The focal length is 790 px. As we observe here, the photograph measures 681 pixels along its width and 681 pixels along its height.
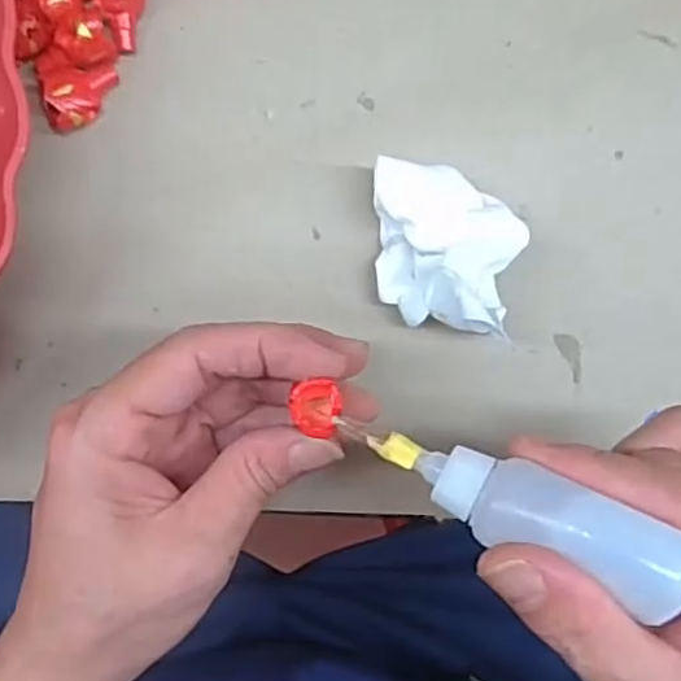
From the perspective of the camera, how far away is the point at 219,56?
278mm

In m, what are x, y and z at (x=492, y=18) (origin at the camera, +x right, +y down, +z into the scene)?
(0.052, -0.109, 0.291)

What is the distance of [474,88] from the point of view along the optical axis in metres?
0.289

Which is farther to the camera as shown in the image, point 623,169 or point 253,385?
point 623,169

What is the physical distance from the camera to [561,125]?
29.2cm

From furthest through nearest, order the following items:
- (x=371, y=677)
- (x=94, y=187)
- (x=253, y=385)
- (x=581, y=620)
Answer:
(x=371, y=677), (x=94, y=187), (x=253, y=385), (x=581, y=620)

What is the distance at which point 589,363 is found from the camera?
29.0 cm

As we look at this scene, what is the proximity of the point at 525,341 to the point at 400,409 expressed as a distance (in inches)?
2.05

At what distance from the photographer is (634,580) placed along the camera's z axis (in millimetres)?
175

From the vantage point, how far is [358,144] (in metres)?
0.282

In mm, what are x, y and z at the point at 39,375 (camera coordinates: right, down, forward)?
(-103, 13, 268)

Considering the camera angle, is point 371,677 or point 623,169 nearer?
point 623,169

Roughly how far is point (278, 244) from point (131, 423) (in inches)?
3.71

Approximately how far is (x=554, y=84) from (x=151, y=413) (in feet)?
0.601

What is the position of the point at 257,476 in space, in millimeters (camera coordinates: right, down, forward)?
(-24, 39, 221)

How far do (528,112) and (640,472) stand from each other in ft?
0.493

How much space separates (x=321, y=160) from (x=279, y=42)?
4.1 cm

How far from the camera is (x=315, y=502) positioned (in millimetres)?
276

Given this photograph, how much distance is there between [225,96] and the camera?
27.8 centimetres

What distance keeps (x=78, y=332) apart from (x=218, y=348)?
8.0cm

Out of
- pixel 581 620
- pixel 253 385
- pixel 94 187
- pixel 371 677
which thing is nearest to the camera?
pixel 581 620

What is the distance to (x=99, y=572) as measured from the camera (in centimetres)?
20.4

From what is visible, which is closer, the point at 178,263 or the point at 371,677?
the point at 178,263
